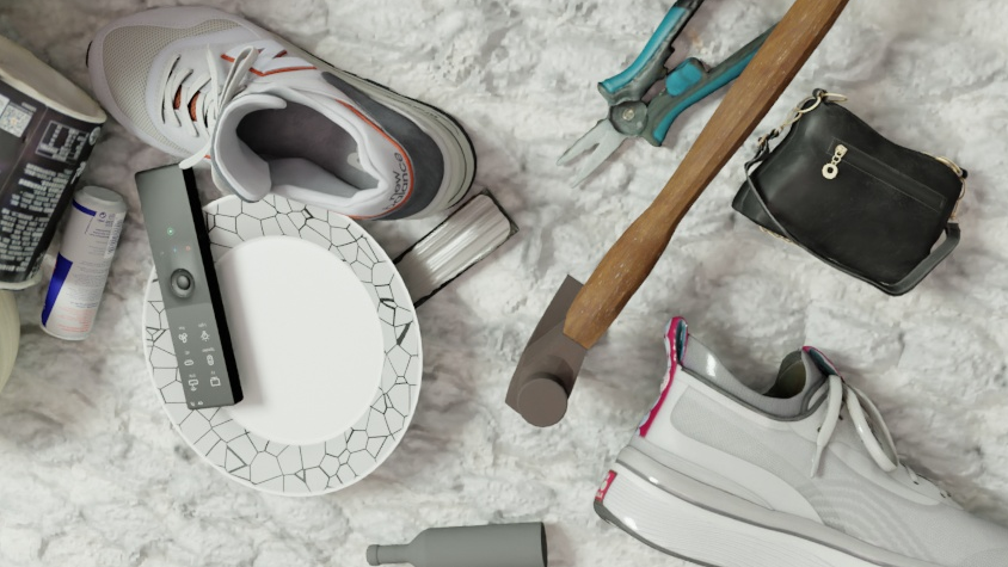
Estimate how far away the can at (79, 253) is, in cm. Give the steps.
Edges: (105, 187), (60, 339)
Actual size across the line of sight ≈ 9.9 cm
Size in pixels = sqrt((105 - 60)^2 + (339 - 187)^2) = 159 px
Focal length ≈ 1100 px
Depth = focal length * actual size / size in pixels = 1100 * 9.9 / 159 = 68.5 cm
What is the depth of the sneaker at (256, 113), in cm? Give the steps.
Edges: (96, 34), (458, 204)
Actual size across the line of sight ≈ 21.6 cm
Size in pixels = sqrt((458 - 96)^2 + (204 - 34)^2) = 400 px
Depth = focal length * actual size / size in pixels = 1100 * 21.6 / 400 = 59.4 cm
